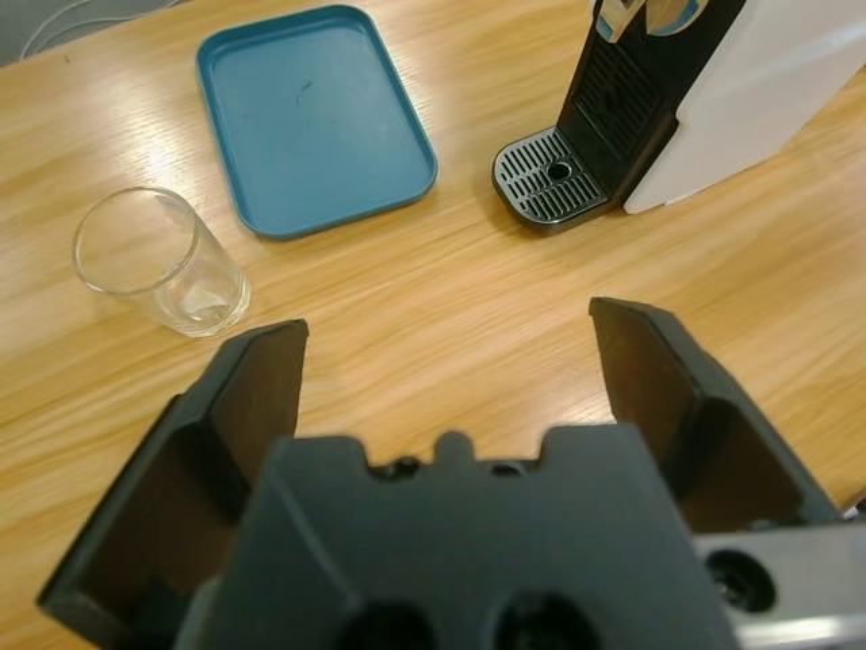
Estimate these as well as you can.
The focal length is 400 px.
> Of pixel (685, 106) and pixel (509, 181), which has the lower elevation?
pixel (509, 181)
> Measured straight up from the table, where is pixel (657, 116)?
around 101mm
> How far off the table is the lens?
around 293mm
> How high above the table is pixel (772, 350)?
around 0mm
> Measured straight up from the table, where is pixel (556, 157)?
around 25mm
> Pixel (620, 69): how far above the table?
around 105mm
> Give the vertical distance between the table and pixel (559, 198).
around 23mm
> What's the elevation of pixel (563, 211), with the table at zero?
around 23mm
